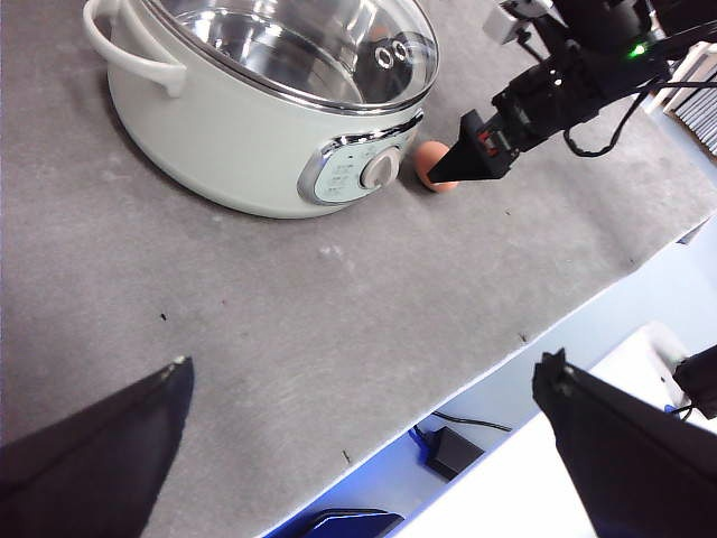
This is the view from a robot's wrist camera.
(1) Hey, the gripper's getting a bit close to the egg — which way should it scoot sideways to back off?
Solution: Left.
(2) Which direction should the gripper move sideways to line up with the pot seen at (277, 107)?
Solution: Left.
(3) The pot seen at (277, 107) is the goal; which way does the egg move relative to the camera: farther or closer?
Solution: Closer.
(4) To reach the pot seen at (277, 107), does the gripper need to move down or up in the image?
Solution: Up.
